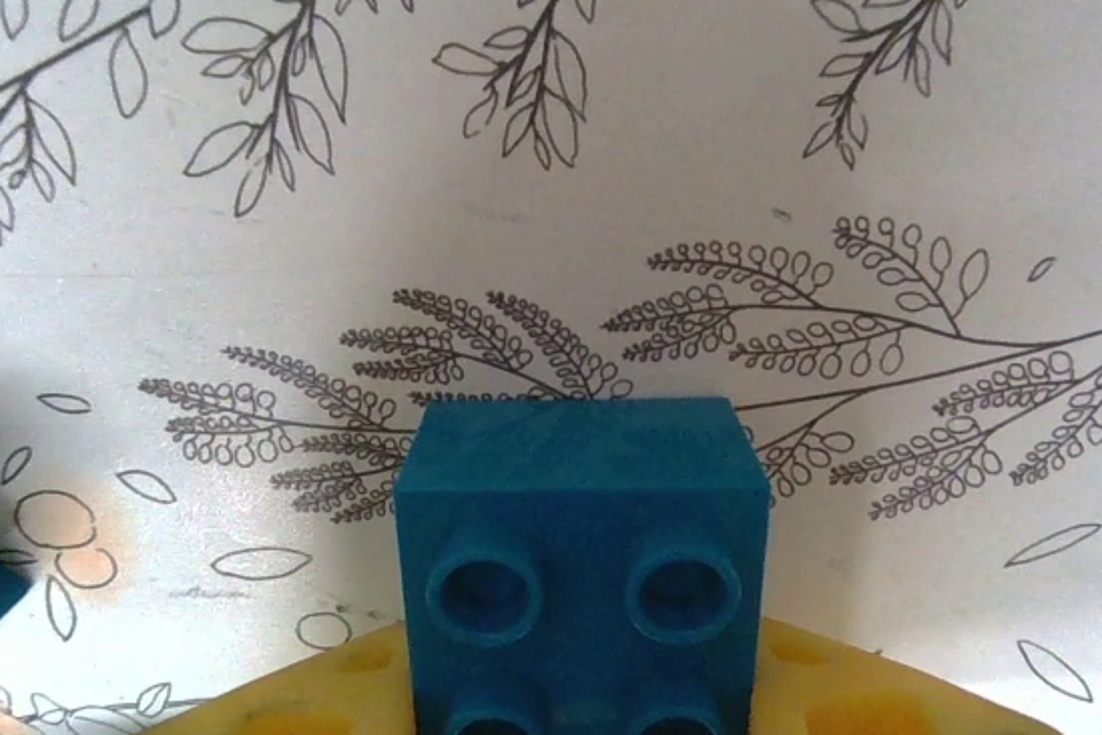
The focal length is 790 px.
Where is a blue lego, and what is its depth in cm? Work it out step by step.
Position in the image: (583, 583)
Opposite edges: (406, 621), (757, 621)
Apparent span = 757 - 406 = 351 px
Actual span: about 3.2 cm
Distance from the camera = focal length * actual span / apparent span = 790 * 3.2 / 351 = 7.2 cm
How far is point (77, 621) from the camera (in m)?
0.092
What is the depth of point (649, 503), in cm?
6.7
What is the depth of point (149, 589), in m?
0.090
